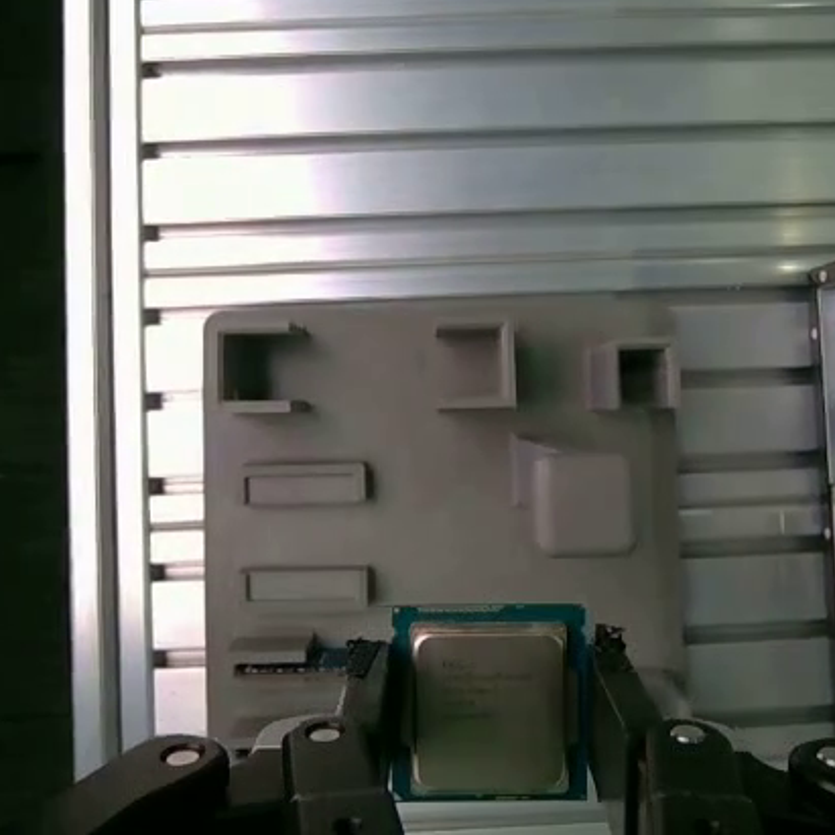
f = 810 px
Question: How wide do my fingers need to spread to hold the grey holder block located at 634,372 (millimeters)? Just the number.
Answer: 41

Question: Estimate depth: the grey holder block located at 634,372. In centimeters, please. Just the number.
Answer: 36.4

